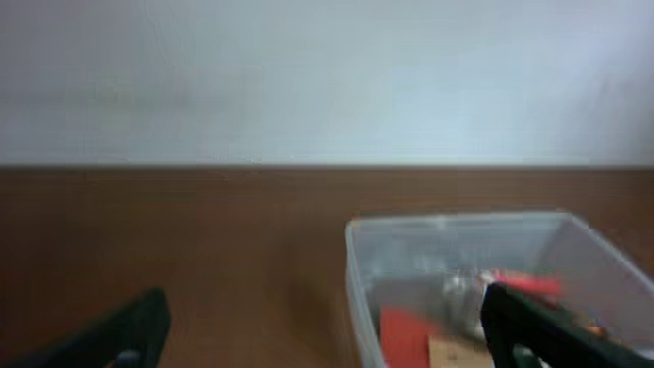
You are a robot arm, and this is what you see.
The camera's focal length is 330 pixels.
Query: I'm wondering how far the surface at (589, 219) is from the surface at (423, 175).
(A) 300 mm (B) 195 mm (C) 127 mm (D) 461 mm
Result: A
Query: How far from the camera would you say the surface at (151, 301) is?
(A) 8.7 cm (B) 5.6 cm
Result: A
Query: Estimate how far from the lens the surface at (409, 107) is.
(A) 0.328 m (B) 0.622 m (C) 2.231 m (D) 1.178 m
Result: B
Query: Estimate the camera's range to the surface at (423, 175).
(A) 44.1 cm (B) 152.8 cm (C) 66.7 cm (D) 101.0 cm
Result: C
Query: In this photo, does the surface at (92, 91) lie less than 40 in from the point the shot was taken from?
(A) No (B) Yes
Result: B
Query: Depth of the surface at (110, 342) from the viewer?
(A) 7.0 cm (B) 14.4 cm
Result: A
